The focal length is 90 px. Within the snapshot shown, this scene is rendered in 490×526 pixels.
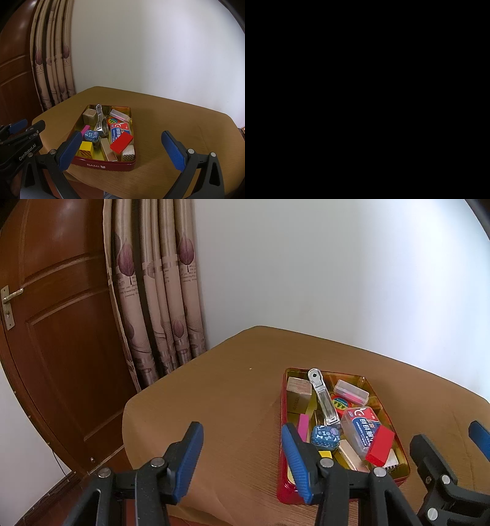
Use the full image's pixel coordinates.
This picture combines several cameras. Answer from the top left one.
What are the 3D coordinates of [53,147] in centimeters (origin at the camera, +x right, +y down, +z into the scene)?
(-26.2, 16.9, 26.7)

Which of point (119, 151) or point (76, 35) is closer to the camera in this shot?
point (119, 151)

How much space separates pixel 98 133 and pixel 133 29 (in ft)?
2.04

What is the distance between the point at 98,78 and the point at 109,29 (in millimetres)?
416

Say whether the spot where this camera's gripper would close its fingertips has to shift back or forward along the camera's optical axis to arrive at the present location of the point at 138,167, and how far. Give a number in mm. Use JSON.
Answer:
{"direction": "forward", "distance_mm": 94}

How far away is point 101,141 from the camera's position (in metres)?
0.22

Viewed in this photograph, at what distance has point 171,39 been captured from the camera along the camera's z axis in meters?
0.40

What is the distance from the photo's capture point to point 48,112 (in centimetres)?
45.6

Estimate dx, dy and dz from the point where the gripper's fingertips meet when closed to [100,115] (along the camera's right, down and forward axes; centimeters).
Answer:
(-6.7, 0.0, 16.5)

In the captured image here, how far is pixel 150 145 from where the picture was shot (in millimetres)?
286

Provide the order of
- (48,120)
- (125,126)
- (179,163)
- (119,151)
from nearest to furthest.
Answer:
1. (179,163)
2. (119,151)
3. (125,126)
4. (48,120)

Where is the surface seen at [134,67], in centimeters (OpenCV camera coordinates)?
(9.3, -24.8, 59.4)

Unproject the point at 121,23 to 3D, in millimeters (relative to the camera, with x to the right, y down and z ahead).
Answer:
(7, -549, 468)

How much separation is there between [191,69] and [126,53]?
44.7 centimetres

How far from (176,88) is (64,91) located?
3.303 feet

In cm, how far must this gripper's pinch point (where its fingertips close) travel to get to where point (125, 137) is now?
9.9

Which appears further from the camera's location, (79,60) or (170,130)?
(79,60)

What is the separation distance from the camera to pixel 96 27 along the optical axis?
54.7 centimetres

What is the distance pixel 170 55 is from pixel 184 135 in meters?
0.45

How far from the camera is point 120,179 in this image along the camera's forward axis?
19.4 cm

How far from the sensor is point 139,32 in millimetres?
462

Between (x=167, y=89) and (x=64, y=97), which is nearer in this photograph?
(x=167, y=89)

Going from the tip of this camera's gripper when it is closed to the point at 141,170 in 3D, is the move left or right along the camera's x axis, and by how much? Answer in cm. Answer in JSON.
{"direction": "right", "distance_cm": 5.8}

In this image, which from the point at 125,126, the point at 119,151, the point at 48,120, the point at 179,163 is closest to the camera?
the point at 179,163

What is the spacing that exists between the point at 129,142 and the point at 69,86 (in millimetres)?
923

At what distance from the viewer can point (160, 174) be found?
0.19 metres

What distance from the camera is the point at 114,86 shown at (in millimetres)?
730
